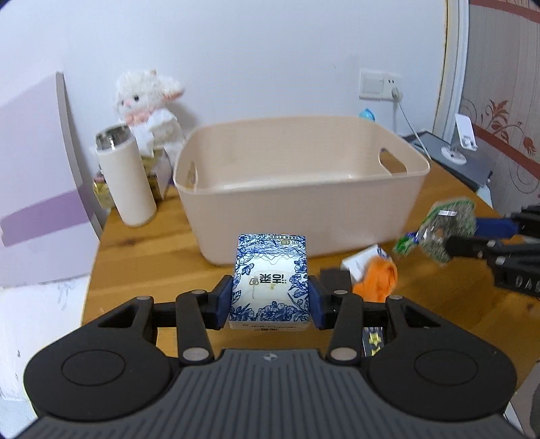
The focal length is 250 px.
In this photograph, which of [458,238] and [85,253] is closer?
[458,238]

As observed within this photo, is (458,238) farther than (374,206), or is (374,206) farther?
(374,206)

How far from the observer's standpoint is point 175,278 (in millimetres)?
289

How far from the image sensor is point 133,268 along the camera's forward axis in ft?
0.982

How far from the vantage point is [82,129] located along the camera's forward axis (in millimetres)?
475

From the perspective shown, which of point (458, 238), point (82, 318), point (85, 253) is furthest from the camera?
point (85, 253)

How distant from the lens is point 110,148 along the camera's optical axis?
284 millimetres

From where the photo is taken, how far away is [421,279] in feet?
0.885

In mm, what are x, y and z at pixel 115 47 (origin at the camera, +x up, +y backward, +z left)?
(394, -388, 354)

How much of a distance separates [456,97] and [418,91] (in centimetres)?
18.9

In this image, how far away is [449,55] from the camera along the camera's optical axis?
593mm

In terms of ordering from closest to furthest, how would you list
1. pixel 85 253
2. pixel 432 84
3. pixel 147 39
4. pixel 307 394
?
1. pixel 307 394
2. pixel 147 39
3. pixel 85 253
4. pixel 432 84

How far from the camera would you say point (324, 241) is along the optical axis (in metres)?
0.283

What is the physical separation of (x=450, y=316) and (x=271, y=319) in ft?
0.783

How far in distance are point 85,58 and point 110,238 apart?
442mm

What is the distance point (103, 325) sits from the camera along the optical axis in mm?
69

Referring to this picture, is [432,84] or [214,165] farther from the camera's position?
[432,84]

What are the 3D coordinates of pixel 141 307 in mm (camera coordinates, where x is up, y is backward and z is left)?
(-33, -83, 49)

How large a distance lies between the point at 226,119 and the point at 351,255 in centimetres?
46.9

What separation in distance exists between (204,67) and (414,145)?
639 millimetres

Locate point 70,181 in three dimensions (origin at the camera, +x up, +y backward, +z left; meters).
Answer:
(0.090, -0.448, 0.471)

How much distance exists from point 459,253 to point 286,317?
138 mm

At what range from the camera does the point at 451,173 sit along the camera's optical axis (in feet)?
1.944
